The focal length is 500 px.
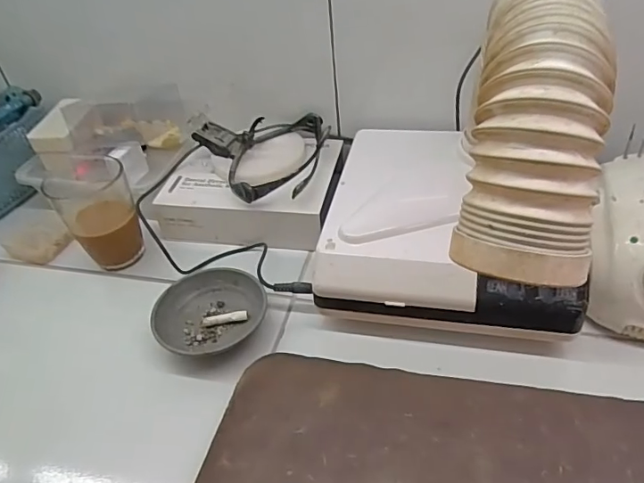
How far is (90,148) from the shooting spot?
1.739 ft

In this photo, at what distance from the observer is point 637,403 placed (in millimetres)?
326

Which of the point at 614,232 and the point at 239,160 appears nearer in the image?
the point at 614,232

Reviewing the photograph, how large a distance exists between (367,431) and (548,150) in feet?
0.703

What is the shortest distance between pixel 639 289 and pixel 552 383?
0.090 metres

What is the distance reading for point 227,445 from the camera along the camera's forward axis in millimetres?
326

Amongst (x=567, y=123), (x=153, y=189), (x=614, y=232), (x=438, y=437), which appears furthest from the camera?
(x=153, y=189)

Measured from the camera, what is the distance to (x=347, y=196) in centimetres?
42.6

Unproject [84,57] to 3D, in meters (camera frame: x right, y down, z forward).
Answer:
(-0.319, -0.247, 0.677)

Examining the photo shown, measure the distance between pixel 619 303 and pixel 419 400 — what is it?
160mm

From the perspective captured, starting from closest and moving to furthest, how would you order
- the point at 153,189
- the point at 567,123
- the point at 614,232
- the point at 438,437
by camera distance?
1. the point at 567,123
2. the point at 438,437
3. the point at 614,232
4. the point at 153,189

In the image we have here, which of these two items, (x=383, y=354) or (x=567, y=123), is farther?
(x=383, y=354)

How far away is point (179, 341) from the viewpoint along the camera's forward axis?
1.278ft

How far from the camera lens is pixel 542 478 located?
29.5 cm

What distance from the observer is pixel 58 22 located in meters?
0.640

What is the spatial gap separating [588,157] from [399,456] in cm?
21.1

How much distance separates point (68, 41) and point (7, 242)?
0.310 metres

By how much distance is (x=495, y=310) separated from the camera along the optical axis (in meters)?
0.344

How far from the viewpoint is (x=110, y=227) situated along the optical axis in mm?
448

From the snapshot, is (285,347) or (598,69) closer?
(598,69)

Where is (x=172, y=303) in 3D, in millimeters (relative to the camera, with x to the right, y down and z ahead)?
(-123, 51, 412)

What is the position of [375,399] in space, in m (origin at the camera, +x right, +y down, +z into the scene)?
(0.038, 0.110, 0.346)

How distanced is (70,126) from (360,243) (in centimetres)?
33.0
